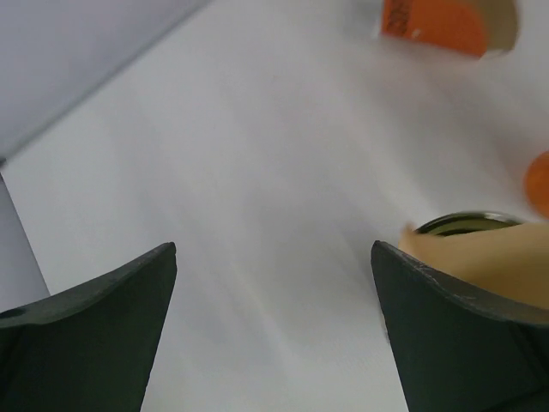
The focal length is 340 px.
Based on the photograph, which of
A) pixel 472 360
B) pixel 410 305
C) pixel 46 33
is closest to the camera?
pixel 472 360

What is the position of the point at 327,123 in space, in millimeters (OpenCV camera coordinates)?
(65, -112, 437)

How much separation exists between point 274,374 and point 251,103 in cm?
35.4

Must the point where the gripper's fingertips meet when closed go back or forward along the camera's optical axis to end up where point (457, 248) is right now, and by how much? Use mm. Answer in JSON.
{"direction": "forward", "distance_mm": 20}

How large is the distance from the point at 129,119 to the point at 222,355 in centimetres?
37.0

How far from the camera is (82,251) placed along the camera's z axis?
490 millimetres

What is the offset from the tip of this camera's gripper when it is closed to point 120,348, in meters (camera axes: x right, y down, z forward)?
(-0.043, 0.022, -0.054)

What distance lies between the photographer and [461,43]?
0.391 metres

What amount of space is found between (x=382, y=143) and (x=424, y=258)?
273 millimetres

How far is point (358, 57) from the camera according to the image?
1.451ft

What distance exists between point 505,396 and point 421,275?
0.039 metres

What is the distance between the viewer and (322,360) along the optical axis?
1.282ft

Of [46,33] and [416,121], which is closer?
[416,121]

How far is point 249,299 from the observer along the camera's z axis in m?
0.422

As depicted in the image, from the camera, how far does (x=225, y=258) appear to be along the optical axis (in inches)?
17.26

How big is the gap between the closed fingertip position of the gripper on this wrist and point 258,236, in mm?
285

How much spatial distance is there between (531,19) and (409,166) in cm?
22.8

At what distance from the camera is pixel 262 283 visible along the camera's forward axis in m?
0.422

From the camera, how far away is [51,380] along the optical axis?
67 mm

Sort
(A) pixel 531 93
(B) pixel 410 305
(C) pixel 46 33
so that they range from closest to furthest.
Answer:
1. (B) pixel 410 305
2. (A) pixel 531 93
3. (C) pixel 46 33

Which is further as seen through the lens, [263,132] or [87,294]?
[263,132]

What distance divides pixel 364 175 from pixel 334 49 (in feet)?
0.595

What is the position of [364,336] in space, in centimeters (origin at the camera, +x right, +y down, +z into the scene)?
(10.0, 14.8, 38.5)

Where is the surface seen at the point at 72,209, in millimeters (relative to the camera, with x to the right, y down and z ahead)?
(-313, 2, 507)

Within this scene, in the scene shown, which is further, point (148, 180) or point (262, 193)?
point (148, 180)

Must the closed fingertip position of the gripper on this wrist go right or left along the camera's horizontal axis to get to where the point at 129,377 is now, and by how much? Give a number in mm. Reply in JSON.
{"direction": "left", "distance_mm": 43}

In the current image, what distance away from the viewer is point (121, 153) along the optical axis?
0.504 meters
